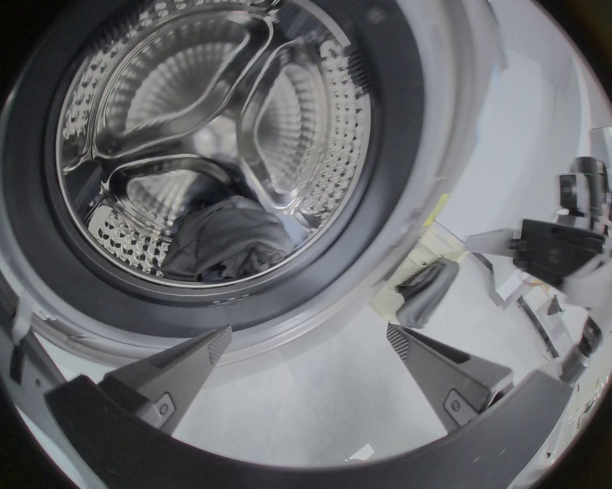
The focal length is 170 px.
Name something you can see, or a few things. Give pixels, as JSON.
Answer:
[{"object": "drum", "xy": [190, 96]}]

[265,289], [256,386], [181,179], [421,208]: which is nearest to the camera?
[421,208]

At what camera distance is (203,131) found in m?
0.23

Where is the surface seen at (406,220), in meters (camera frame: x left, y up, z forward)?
(-0.114, 0.026, 0.169)

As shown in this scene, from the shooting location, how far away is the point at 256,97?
0.764ft

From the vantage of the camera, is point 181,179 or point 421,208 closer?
point 421,208

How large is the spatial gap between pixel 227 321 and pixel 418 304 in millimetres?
499

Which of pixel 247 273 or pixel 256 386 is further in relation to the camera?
pixel 256 386

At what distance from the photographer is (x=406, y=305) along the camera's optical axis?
1.428 feet

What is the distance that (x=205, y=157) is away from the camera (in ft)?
0.89

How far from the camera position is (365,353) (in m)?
0.47

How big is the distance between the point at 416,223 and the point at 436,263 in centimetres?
31.4

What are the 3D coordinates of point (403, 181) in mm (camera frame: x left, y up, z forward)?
(-88, 56, 132)

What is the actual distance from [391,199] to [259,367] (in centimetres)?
48.9

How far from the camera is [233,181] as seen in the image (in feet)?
1.07

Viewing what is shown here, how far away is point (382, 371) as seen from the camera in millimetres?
431

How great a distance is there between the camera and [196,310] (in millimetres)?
164

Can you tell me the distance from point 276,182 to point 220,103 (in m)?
0.22
